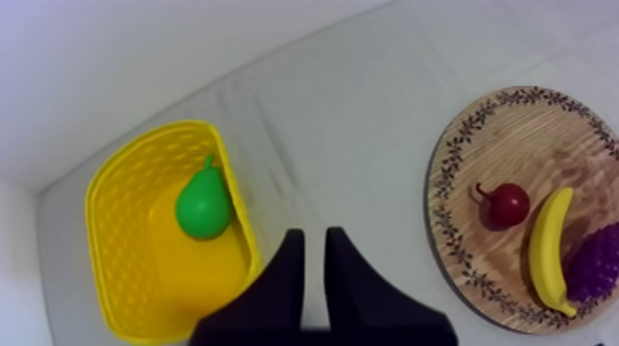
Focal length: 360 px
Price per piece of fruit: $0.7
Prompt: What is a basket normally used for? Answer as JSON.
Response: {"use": "holding or carrying things"}

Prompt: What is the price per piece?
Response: $0.7

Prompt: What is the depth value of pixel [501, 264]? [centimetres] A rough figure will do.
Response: about 37 cm

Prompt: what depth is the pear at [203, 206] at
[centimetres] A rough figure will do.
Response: about 38 cm

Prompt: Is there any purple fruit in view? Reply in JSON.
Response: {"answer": "yes"}

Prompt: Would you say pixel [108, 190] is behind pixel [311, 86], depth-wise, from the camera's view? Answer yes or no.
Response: no

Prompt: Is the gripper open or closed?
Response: Slightly open

